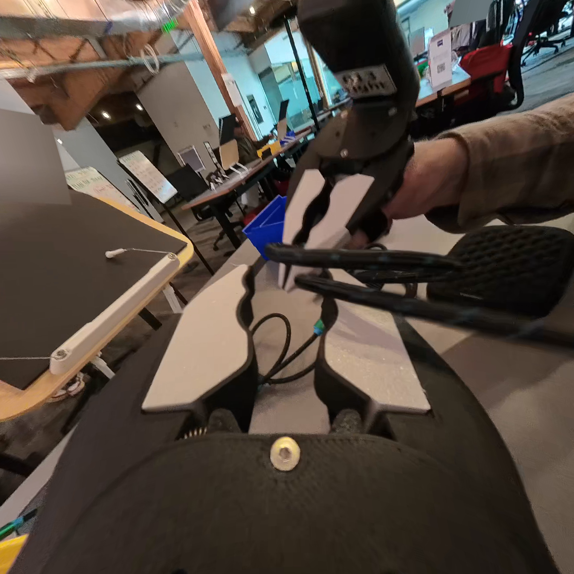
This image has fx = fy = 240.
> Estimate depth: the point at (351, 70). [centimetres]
16 centimeters
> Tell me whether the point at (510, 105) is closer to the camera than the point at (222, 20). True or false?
true
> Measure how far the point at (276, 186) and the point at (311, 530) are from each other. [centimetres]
382 centimeters
